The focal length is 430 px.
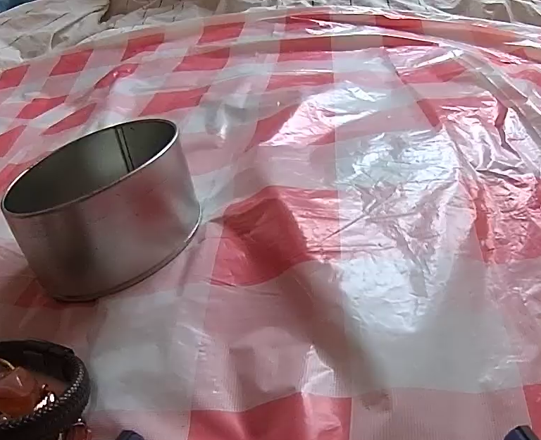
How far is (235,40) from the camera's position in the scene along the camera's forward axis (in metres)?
0.507

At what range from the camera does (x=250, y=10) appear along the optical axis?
60.2cm

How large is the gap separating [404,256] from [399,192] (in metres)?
0.043

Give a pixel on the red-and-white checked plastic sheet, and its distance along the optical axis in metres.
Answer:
[394,264], 0.159 metres

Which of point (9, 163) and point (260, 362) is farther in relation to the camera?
point (9, 163)

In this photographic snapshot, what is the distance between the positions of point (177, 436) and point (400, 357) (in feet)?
0.250

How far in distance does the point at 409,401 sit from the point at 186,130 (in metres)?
0.259

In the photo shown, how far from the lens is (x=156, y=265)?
7.64 inches

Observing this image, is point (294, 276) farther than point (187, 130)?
No

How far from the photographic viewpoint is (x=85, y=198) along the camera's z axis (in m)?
0.169

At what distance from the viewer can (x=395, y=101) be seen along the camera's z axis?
291 mm

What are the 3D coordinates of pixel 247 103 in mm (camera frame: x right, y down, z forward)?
(-19, -93, 337)

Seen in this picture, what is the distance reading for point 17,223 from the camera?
0.172 metres

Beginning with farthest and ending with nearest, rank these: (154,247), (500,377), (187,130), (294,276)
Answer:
(187,130) → (154,247) → (294,276) → (500,377)

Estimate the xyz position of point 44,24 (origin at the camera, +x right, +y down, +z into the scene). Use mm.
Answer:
(-424, -385, 675)

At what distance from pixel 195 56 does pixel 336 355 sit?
0.441 m

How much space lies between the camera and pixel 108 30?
0.670m

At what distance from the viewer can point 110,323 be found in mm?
173
